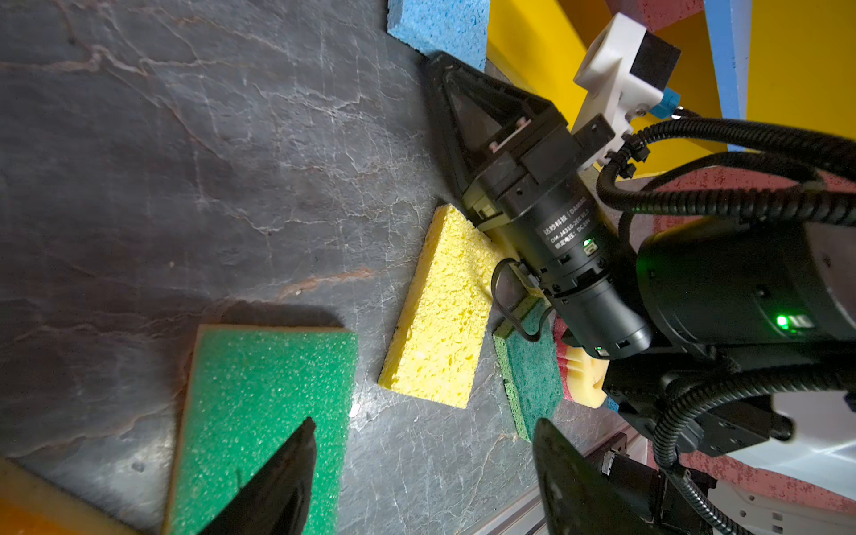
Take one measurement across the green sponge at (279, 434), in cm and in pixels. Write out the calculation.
True size ≈ 6.9 cm
Edges: (182, 423), (346, 443)
Size in the image = √((346 − 182)² + (443 − 423)²) = 165 px
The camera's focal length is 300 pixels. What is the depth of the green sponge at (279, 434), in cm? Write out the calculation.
Depth = focal length × true size / size in the image = 300 × 6.9 / 165 = 12.5 cm
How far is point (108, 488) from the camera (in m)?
0.110
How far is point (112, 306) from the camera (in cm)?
11.0
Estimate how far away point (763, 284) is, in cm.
11.0
